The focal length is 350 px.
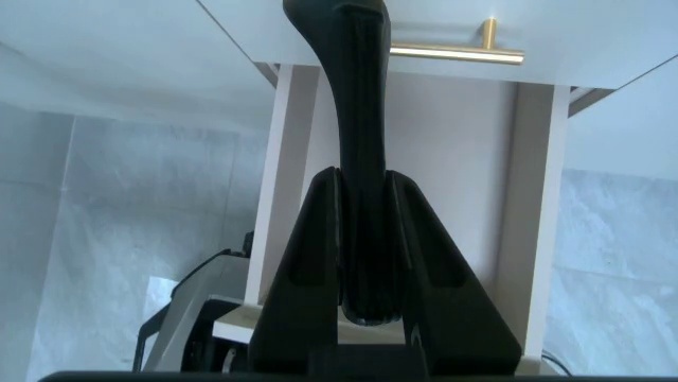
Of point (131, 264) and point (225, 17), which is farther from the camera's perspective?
point (131, 264)

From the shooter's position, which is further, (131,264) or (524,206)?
(131,264)

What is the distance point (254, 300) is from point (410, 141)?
355 millimetres

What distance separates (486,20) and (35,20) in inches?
18.64

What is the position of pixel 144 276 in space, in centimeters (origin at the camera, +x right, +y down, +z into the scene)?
(-57.5, 25.9, 103.2)

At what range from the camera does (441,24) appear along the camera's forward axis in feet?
1.01

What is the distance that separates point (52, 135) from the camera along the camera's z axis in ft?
3.41

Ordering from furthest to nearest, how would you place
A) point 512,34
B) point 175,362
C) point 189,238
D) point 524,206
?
point 189,238 → point 175,362 → point 524,206 → point 512,34

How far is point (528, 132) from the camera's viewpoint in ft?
1.60

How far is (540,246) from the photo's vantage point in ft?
1.34

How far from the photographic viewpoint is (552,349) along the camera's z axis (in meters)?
0.85

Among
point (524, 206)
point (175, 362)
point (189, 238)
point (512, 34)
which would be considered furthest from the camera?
point (189, 238)

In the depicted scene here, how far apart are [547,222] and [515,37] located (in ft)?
0.72

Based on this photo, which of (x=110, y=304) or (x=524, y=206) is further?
(x=110, y=304)

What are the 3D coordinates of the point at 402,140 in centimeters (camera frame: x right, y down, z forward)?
(11.1, -8.4, 59.6)

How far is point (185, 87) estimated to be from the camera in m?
0.57

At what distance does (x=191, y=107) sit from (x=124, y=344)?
79.5 centimetres

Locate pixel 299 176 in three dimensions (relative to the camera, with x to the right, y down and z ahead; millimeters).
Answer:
(-61, -21, 559)

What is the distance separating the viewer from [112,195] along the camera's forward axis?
3.474ft

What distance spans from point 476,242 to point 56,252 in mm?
1223

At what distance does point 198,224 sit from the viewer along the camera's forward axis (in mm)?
1014

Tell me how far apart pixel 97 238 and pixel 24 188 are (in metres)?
0.23

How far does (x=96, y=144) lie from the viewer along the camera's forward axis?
42.68 inches
